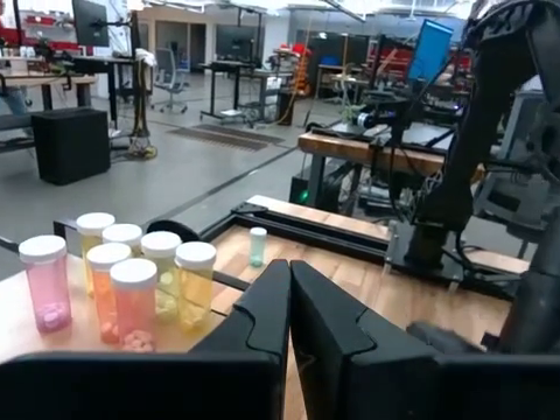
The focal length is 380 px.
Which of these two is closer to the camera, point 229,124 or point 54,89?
point 54,89

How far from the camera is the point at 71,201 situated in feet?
9.109

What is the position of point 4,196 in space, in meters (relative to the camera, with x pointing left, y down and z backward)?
(2.092, -0.102, -2.735)

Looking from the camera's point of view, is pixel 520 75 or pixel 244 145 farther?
pixel 244 145

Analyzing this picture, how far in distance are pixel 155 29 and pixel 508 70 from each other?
18.634 ft

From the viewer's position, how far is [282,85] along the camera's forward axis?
17.510 ft

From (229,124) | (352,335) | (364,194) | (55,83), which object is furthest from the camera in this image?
(229,124)

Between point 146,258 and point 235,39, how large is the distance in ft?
17.861

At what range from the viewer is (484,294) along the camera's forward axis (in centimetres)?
63.0

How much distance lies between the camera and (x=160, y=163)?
382.3cm

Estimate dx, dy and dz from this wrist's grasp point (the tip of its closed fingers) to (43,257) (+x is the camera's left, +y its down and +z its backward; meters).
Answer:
(0.152, 0.010, -0.118)

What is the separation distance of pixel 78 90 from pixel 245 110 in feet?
8.855

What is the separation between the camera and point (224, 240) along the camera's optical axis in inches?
27.75

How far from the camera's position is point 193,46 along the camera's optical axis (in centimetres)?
537.4

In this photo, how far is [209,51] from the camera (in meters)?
5.342

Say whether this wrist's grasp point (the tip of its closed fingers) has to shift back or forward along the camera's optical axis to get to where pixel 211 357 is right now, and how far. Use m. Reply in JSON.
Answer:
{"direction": "back", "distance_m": 0.074}

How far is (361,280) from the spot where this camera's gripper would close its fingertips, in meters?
0.548

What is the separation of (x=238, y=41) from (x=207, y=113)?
112.3 cm

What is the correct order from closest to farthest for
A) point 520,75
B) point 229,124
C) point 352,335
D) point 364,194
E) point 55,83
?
point 352,335 → point 520,75 → point 364,194 → point 55,83 → point 229,124

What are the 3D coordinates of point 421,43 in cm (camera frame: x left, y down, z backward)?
(-99.3, -116.8, -270.4)

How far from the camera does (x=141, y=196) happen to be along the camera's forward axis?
3009 mm

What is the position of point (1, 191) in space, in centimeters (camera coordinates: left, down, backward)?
(215.6, -14.0, -279.4)

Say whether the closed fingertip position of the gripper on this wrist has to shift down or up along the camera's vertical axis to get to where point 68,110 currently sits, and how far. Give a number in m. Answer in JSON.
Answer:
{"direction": "up", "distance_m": 0.874}

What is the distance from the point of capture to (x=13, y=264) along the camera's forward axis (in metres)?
1.961

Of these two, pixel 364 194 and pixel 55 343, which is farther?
pixel 364 194

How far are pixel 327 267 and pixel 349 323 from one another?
59.9 cm

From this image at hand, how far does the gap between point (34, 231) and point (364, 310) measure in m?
2.744
